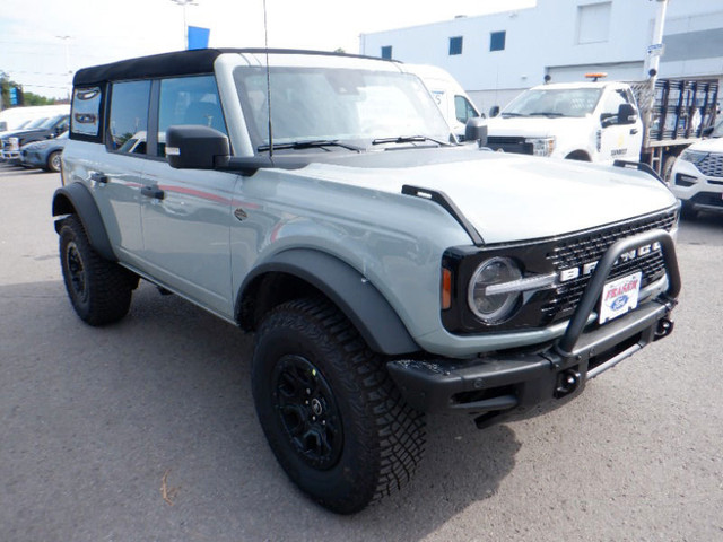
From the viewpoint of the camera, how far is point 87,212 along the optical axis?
4184 mm

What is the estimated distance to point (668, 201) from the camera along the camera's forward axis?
275cm

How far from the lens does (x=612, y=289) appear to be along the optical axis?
235cm

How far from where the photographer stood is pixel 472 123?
4133 millimetres

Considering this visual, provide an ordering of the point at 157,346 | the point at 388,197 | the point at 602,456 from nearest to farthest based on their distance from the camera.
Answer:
1. the point at 388,197
2. the point at 602,456
3. the point at 157,346

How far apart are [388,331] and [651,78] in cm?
1054

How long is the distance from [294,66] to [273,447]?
2.00 metres

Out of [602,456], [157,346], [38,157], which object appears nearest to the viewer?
[602,456]

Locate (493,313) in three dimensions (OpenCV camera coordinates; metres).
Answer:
(0.47, 0.15, 2.07)

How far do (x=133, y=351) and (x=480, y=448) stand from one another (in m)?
2.57

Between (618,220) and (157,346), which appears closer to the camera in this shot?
(618,220)

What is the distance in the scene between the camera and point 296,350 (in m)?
2.41

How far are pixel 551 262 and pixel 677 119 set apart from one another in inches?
442

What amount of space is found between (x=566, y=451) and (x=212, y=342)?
2.60 m

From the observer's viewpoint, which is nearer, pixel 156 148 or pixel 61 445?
pixel 61 445

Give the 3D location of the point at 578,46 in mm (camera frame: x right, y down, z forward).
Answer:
(11772, -12139, 31234)

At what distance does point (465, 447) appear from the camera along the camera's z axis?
2973mm

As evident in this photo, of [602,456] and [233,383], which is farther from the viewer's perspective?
[233,383]

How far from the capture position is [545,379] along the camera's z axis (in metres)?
2.10

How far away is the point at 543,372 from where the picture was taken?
81.2 inches

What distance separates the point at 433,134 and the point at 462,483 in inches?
80.7

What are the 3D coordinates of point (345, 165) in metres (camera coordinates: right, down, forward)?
(-0.08, -0.50, 2.73)

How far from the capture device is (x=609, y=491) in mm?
2605
